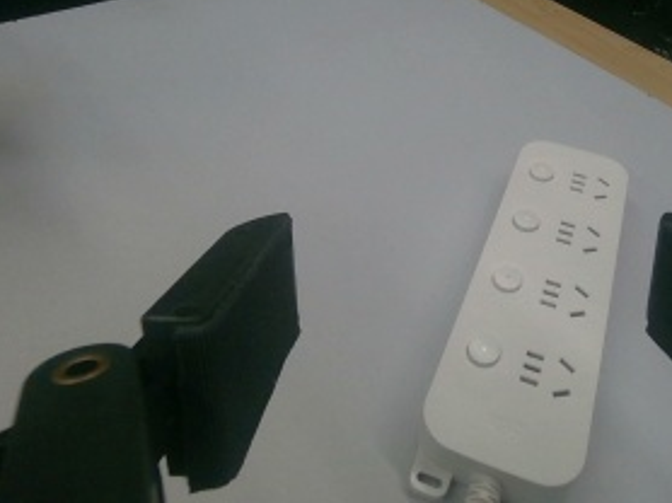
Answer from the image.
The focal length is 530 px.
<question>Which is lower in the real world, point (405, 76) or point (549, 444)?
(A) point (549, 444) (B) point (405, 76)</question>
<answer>(B)</answer>
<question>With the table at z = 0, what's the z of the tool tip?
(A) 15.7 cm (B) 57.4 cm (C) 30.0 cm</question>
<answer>(A)</answer>
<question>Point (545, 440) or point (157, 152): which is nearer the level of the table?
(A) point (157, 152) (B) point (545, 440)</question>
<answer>(A)</answer>
